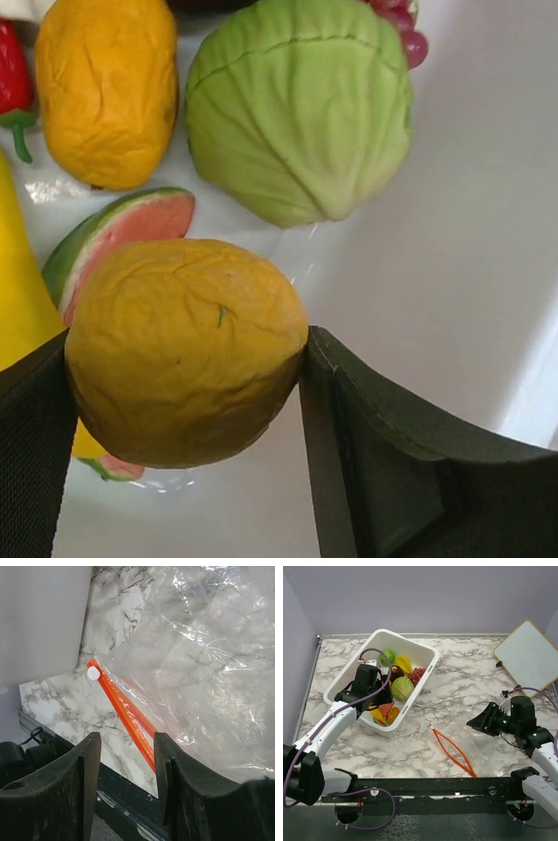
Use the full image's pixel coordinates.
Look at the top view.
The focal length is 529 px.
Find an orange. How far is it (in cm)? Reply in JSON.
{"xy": [183, 341], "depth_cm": 10.8}
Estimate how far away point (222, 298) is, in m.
0.11
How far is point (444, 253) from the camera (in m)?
0.21
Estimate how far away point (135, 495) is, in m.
0.28
